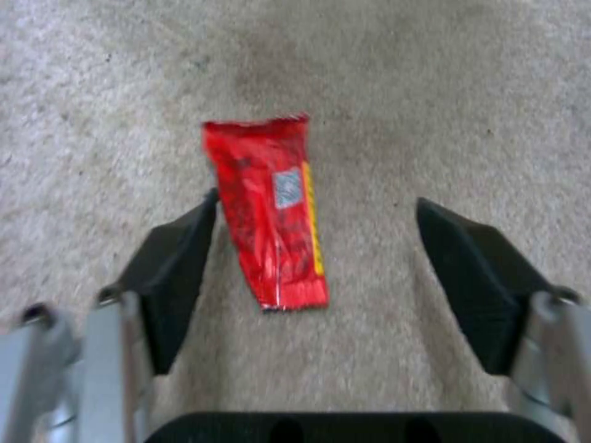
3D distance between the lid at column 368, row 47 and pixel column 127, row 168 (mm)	no lid in view
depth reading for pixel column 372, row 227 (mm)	148
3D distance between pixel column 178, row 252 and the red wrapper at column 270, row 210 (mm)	47
